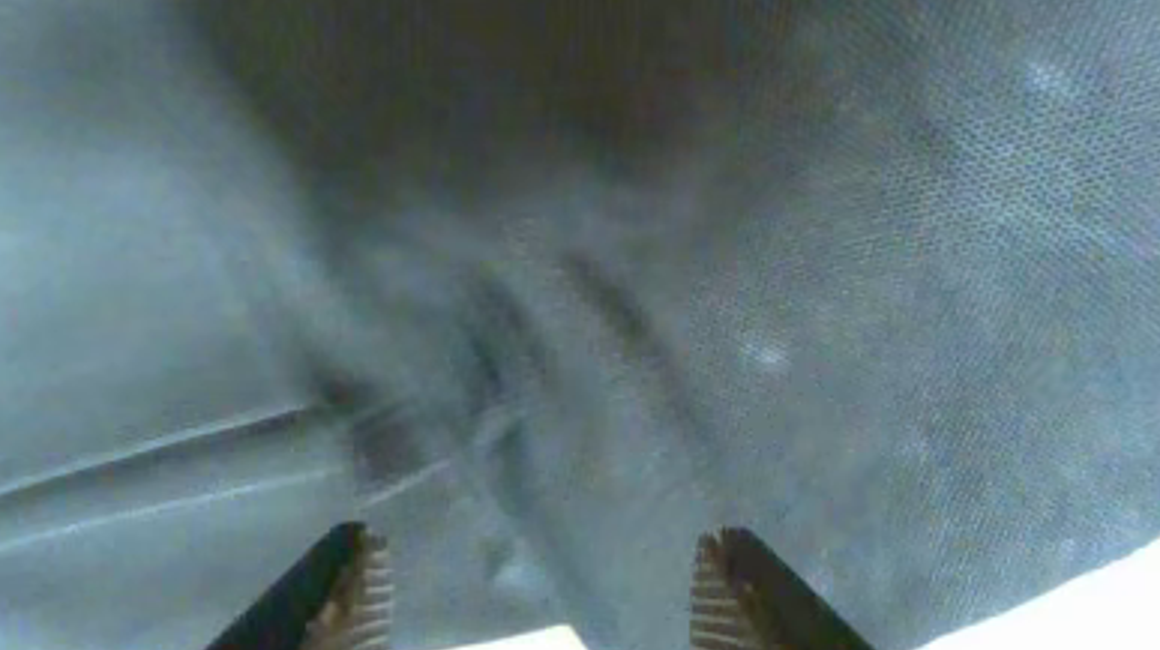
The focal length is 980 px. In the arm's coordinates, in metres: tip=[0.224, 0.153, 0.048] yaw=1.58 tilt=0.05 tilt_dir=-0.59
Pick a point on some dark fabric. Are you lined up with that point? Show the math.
Dark fabric: at (568, 124)
Spot straight below the gripper: (550, 265)
Offset right in the image ~ 0.002 m
Offset up in the image ~ 0.023 m
Image right, in the arm's axes = (cos(yaw), sin(yaw)) = (cos(1.58), sin(1.58)) = (-0.009, 1.000)
Image up, in the arm's axes = (-sin(yaw), cos(yaw)) = (-1.000, -0.009)
Move = offset right * image right + offset up * image up = 0.002 * (-0.009, 1.000) + 0.023 * (-1.000, -0.009) = (-0.023, 0.002) m
Goal = tip + move = (0.224, 0.153) + (-0.023, 0.002) = (0.201, 0.155) m
Distance to move = sqrt((-0.023)**2 + 0.002**2) = 0.023 m
Lined up (within 0.02 m)? 0.023 >= 0.02, so no
